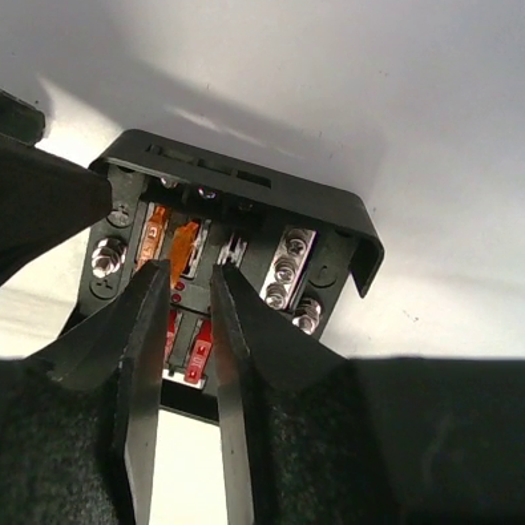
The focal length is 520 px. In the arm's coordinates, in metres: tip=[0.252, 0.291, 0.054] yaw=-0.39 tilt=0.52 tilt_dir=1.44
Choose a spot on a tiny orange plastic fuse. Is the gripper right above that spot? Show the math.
Tiny orange plastic fuse: at (185, 235)
Going straight down, the gripper lands at: (187, 252)
Offset right in the picture ≈ 0.000 m
Offset up in the picture ≈ 0.006 m
Picture right, in the arm's axes = (cos(yaw), sin(yaw)) = (cos(-0.39), sin(-0.39)) = (0.925, -0.380)
Picture up, in the arm's axes = (-sin(yaw), cos(yaw)) = (0.380, 0.925)
Move = offset right * picture right + offset up * picture up = 0.000 * (0.925, -0.380) + 0.006 * (0.380, 0.925) = (0.002, 0.006) m
New position = tip + move = (0.252, 0.291) + (0.002, 0.006) = (0.254, 0.297) m
Distance to move = sqrt(0.002^2 + 0.006^2) = 0.006 m
Lined up (within 0.02 m)? 0.006 < 0.02, so yes
